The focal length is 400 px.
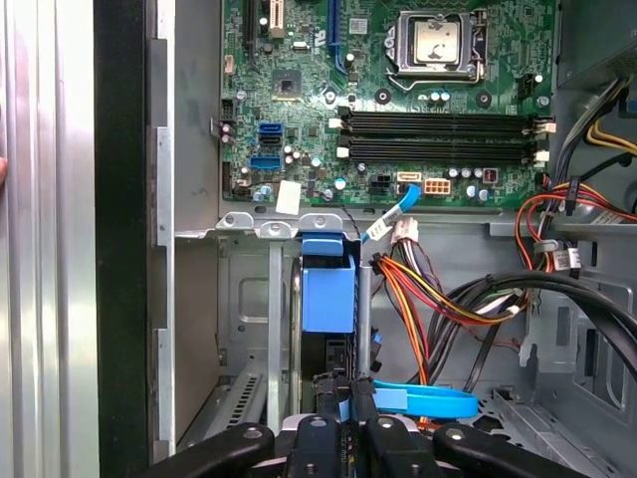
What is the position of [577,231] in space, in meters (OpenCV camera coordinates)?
(0.169, -0.008, 0.253)

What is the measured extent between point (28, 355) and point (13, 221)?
0.369 feet

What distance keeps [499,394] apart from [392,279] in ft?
0.448

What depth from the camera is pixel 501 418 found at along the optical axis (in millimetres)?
282

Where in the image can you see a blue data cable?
(422, 400)

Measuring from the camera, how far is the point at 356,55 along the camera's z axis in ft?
0.965

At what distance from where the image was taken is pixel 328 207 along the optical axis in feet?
1.000

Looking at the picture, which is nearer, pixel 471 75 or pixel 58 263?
pixel 471 75

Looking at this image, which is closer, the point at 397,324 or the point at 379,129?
the point at 379,129

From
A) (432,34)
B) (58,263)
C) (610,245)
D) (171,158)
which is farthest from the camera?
(58,263)

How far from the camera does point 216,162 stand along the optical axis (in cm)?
29.7

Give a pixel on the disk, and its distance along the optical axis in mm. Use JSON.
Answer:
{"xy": [327, 293], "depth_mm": 161}

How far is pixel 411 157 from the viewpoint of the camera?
29.2 centimetres

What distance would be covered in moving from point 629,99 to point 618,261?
0.159m

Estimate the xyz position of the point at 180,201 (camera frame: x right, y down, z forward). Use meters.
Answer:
(-0.081, -0.025, 0.231)

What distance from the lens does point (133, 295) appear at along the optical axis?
145 millimetres

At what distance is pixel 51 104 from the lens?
0.317 meters

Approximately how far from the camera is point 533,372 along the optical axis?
31.5cm

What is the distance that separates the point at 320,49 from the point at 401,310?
0.657 ft
